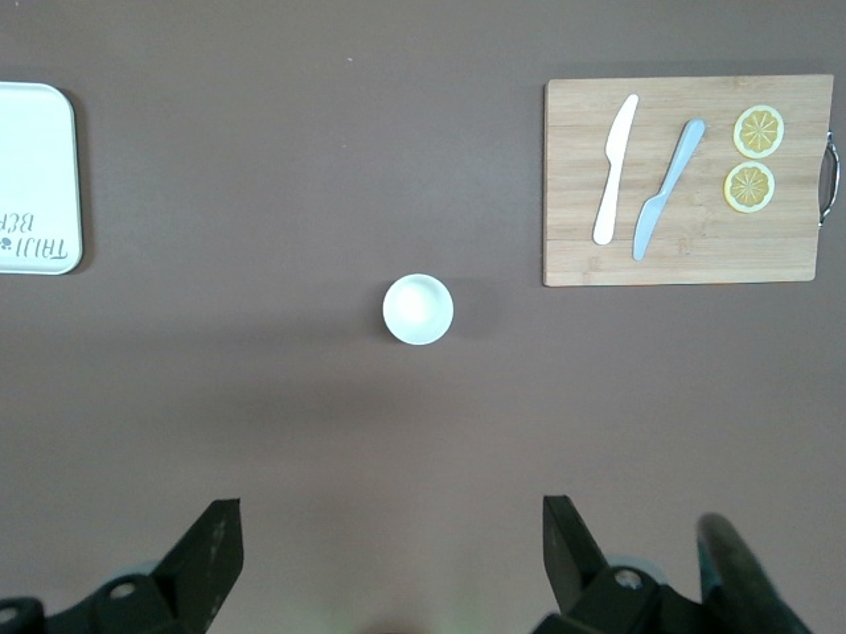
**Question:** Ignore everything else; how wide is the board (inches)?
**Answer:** around 13.2 inches

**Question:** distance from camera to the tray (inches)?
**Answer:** around 23.8 inches

